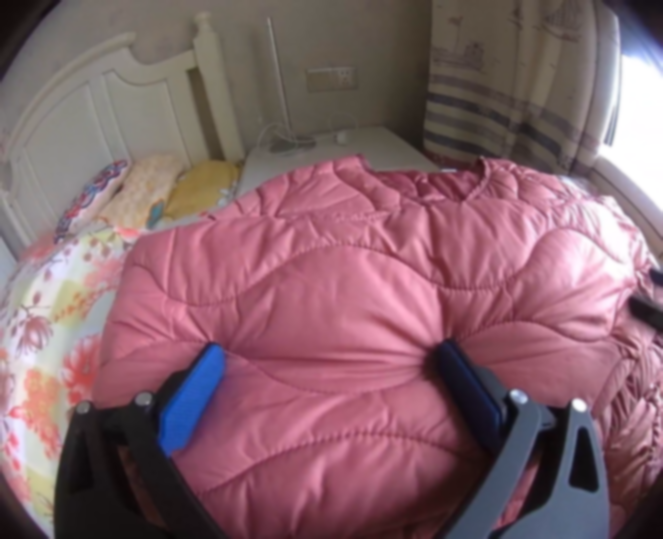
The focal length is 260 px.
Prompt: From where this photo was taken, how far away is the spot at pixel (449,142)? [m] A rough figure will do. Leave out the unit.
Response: 0.61

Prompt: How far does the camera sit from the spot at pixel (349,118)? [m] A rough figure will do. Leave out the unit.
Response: 0.83

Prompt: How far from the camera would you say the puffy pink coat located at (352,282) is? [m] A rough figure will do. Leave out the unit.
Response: 0.11

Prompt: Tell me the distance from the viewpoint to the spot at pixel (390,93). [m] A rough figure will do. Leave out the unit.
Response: 0.77

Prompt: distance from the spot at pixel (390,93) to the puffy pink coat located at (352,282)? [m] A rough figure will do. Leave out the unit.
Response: 0.97

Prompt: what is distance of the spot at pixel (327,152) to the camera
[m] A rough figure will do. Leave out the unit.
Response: 0.71

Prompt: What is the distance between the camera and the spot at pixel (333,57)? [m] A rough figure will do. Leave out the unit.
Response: 0.65

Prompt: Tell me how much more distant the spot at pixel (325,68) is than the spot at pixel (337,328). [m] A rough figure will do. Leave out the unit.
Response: 0.57

